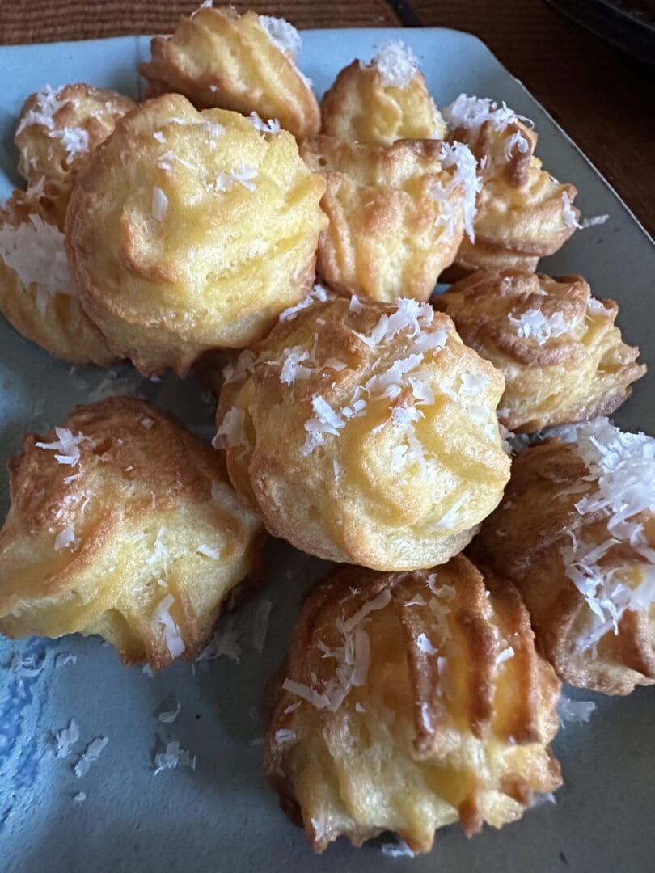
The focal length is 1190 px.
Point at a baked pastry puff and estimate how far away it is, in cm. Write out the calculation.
Pixel: (412, 707)
Edges: (270, 781), (532, 642)
Span in pixels = sqrt((532 - 270)**2 + (781 - 642)**2) = 297 px
True span ~ 4.5 cm
Distance from the camera = focal length * true span / span in pixels = 1190 * 4.5 / 297 = 18.0 cm
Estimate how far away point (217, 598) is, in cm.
20.3
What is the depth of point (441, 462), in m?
0.182
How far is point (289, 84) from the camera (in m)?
0.232
